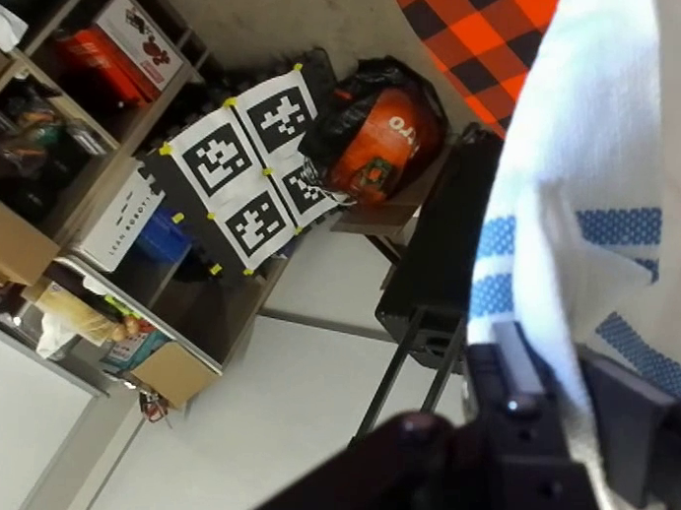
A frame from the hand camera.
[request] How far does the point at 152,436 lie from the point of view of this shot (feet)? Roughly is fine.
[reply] 8
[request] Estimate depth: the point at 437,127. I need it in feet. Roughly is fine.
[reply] 7
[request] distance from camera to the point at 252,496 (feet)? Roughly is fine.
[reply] 7
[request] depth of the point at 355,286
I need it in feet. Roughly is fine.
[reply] 8
